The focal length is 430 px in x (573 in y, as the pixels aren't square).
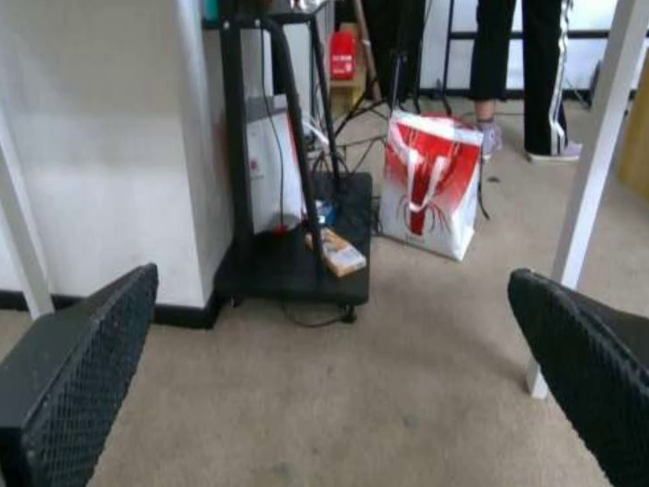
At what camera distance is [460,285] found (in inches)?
48.90

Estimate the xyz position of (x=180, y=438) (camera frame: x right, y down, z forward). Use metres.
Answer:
(-0.292, 0.296, 0.832)

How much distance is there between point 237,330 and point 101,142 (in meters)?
0.464

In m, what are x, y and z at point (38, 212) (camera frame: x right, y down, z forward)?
(-0.713, -0.058, 1.009)

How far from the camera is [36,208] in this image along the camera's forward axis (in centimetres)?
100.5

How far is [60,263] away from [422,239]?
1.040m

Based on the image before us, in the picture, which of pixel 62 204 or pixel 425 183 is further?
pixel 425 183

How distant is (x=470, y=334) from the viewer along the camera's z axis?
108.6 centimetres

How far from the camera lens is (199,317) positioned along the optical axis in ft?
3.506

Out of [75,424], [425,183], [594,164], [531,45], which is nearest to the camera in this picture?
[75,424]

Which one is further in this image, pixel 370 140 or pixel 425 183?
pixel 370 140

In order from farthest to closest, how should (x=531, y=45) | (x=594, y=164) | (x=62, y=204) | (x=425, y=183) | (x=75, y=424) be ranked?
1. (x=531, y=45)
2. (x=425, y=183)
3. (x=62, y=204)
4. (x=594, y=164)
5. (x=75, y=424)

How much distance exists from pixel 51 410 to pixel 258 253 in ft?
3.769

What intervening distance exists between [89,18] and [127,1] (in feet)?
0.299

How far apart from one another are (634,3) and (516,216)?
962 millimetres

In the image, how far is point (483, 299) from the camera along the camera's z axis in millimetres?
1193

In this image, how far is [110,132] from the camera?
917mm

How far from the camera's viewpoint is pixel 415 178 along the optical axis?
1.302m

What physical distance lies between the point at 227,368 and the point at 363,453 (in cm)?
35.4

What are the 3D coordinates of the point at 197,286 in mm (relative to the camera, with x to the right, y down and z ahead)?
(-318, 82, 1043)

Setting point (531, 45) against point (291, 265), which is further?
point (531, 45)

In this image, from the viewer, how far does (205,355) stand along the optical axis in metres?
1.011

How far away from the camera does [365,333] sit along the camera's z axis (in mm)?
1083
